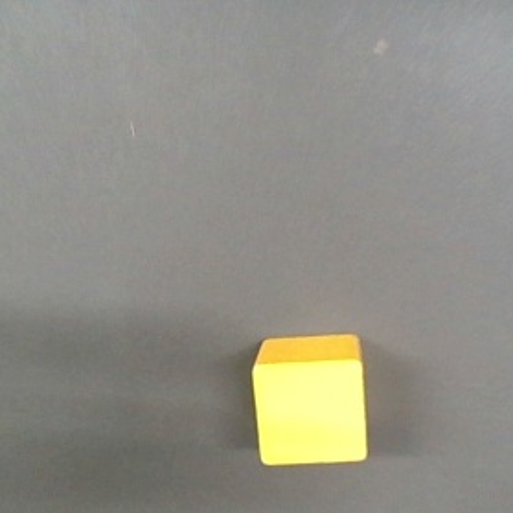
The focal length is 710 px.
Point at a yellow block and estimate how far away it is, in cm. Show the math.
Location: (306, 377)
Opposite edges: (255, 403), (362, 397)
Span in the image = √((362 - 255)² + (403 - 397)²) = 107 px
Actual span ≈ 4.8 cm
Depth = focal length × actual span / span in the image = 710 × 4.8 / 107 = 31.9 cm
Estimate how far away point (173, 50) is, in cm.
34.2
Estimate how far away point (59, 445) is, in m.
0.395
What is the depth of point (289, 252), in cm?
36.3
